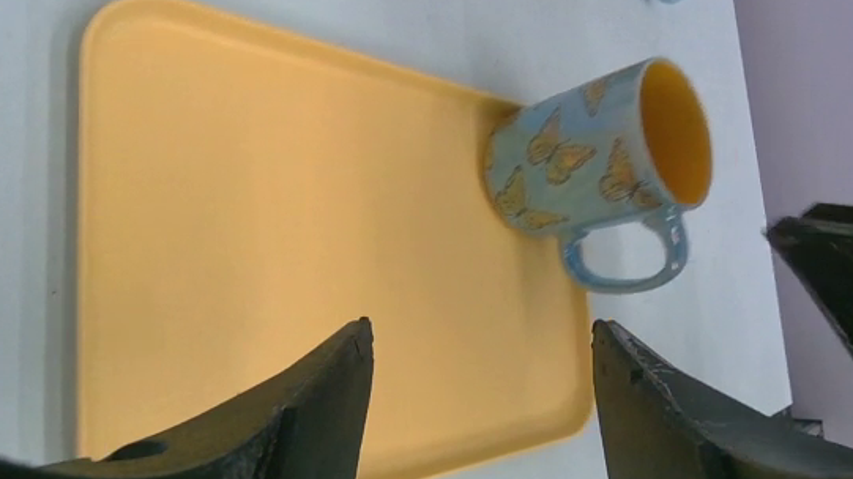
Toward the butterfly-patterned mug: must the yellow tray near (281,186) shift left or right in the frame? Right
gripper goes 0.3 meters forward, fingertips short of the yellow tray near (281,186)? No
